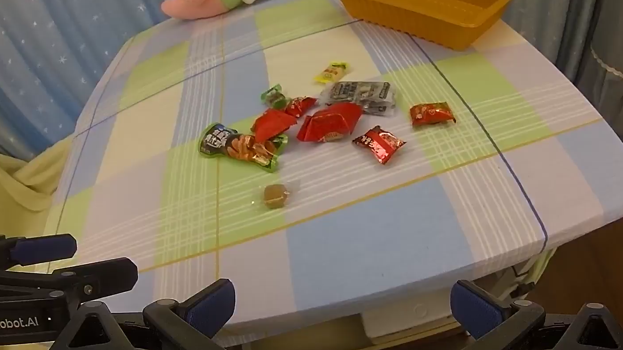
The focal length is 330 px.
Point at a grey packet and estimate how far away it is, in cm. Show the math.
Location: (359, 95)
Edges: (326, 97), (395, 99)
Size in the image = √((395 − 326)² + (99 − 97)²) = 69 px
Actual size ≈ 7.7 cm
Distance = focal length × actual size ÷ size in the image = 330 × 7.7 ÷ 69 = 36.8 cm
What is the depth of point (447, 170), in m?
0.304
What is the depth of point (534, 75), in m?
0.358
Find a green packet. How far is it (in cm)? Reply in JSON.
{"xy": [242, 148], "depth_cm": 33.8}
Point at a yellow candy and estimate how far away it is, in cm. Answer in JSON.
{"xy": [331, 72], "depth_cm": 40.4}
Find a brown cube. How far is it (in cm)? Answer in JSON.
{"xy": [275, 196], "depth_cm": 31.1}
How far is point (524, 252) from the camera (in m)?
0.253
